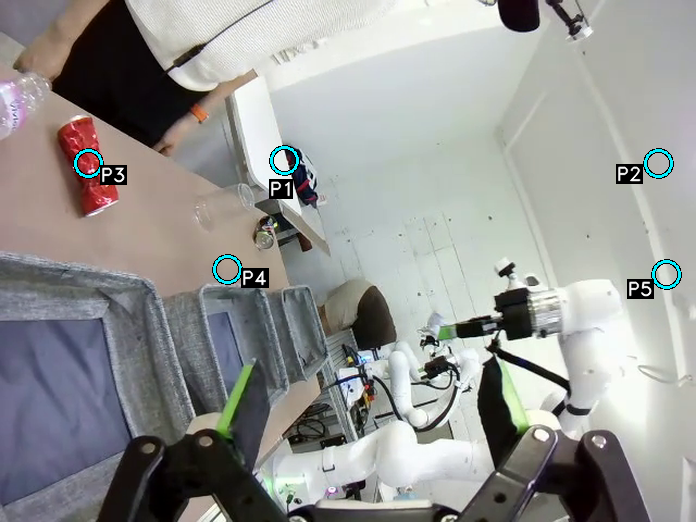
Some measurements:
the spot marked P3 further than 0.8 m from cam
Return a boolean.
False

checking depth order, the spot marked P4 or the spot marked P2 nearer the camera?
The spot marked P4.

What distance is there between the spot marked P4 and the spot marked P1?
1.07 m.

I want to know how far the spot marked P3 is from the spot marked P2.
2.22 m.

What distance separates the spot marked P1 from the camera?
1.78 m.

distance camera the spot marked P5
1.68 m.

